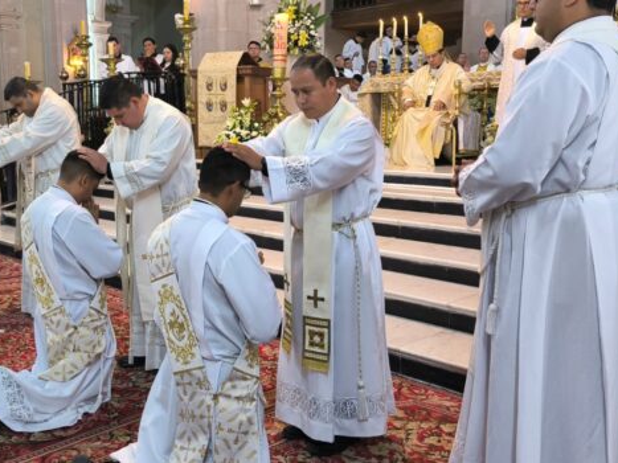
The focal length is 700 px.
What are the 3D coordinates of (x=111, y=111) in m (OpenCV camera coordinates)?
(-1.17, -0.72, 4.10)

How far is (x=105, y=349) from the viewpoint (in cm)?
376

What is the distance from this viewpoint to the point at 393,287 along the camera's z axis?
5400 millimetres

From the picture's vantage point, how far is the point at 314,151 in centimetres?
324

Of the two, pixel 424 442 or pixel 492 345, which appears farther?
pixel 424 442

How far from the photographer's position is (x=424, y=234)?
6.44m

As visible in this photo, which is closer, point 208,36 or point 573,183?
point 573,183

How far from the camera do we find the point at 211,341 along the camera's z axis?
2594 mm

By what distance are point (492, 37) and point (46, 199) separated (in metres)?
9.86

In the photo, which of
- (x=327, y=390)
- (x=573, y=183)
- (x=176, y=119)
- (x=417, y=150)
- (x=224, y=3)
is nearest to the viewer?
(x=573, y=183)

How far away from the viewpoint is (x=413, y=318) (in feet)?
16.8

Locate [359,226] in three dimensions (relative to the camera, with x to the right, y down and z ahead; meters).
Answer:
(0.24, -0.02, 3.40)

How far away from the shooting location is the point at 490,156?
2.36m

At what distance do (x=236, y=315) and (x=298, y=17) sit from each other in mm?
6914

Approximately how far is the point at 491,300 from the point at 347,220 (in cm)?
94

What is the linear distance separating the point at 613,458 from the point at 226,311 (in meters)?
1.40

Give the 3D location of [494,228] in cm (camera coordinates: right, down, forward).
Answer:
(67, -1, 262)

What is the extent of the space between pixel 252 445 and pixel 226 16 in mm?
10993

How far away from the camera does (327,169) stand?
3156mm

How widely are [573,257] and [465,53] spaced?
10.6 meters

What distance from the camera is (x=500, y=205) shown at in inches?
101

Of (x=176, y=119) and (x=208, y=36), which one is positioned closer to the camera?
(x=176, y=119)

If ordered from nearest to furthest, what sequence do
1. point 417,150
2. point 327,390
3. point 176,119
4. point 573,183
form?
1. point 573,183
2. point 327,390
3. point 176,119
4. point 417,150
